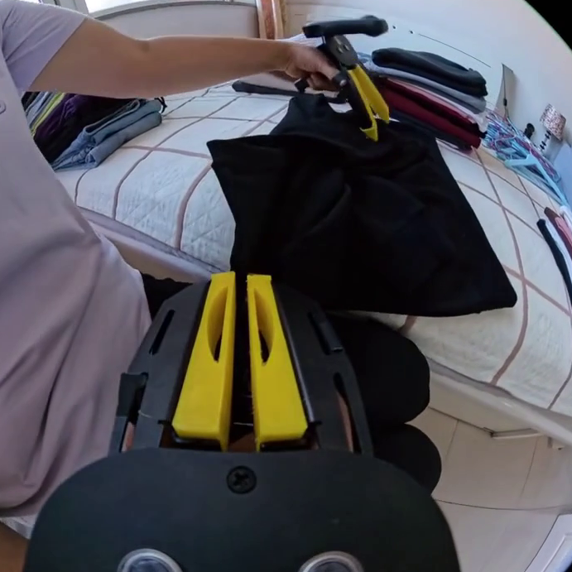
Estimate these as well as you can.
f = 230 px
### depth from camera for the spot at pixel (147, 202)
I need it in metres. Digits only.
0.327

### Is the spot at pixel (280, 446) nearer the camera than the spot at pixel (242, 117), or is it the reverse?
spot at pixel (280, 446)

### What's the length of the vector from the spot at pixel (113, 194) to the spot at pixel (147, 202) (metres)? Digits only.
0.107

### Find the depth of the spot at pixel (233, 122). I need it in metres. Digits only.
0.433

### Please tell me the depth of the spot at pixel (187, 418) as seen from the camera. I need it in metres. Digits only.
0.056

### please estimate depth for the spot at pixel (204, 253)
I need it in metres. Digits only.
0.324

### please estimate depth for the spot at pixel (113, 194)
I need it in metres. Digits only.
0.347

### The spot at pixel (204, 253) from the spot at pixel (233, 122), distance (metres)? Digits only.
0.330

